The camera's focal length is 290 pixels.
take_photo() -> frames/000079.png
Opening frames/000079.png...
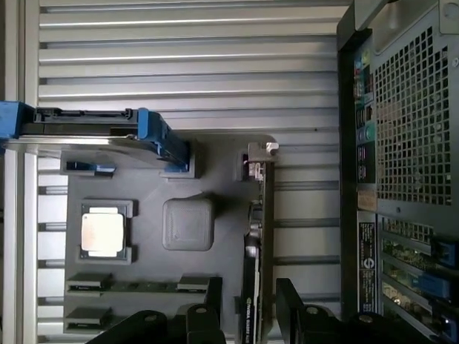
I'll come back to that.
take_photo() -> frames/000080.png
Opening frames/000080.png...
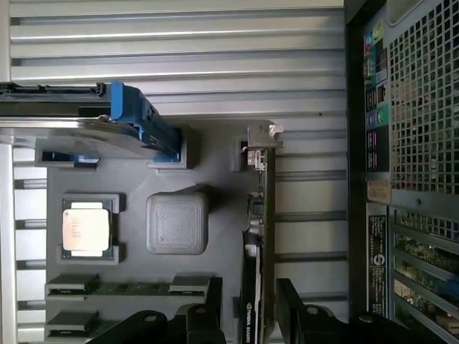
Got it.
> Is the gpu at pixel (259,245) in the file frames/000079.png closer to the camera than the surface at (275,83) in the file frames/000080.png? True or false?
True
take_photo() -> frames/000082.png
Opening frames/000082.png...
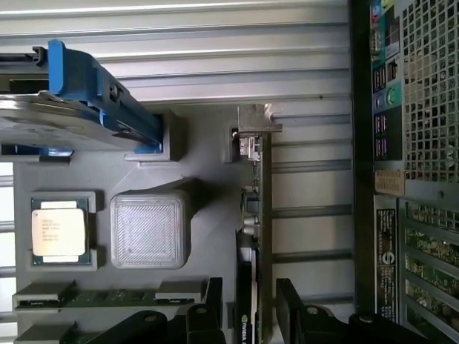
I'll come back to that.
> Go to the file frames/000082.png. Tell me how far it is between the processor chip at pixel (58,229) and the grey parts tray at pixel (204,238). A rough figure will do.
~115 millimeters
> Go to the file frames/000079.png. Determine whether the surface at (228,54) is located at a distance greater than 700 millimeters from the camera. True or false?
False
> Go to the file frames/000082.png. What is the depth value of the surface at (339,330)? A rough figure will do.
~94 millimeters
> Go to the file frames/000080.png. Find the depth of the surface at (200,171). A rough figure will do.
~274 millimeters
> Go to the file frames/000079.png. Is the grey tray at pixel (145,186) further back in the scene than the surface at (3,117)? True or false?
True
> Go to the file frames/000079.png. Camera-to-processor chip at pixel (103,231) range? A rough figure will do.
~285 millimeters
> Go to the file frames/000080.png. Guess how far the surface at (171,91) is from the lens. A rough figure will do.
~281 millimeters
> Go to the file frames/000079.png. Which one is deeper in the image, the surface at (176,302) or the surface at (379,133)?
The surface at (176,302)
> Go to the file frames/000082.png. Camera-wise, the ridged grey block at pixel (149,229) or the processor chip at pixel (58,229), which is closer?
The ridged grey block
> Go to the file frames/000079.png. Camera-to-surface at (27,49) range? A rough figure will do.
~318 millimeters
